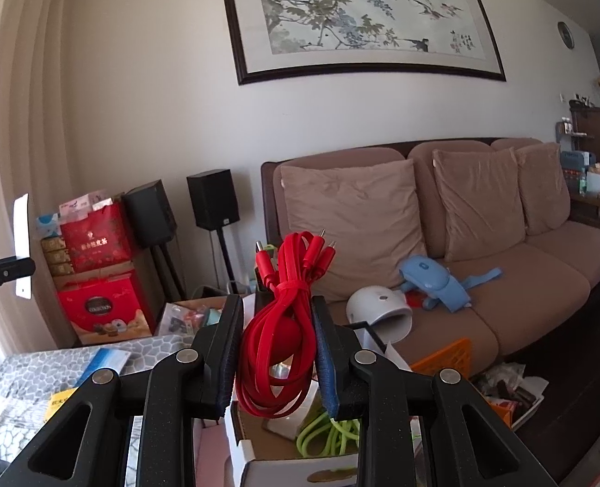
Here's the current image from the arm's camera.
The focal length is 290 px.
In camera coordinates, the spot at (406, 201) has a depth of 105.1 centimeters.
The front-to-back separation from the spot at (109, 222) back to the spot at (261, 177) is 41.3 centimeters.
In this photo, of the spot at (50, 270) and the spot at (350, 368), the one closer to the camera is the spot at (350, 368).
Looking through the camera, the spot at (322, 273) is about 12.9 centimeters away.
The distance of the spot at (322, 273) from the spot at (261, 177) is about 116.2 centimeters.
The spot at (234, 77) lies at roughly 109.6 centimeters from the camera.
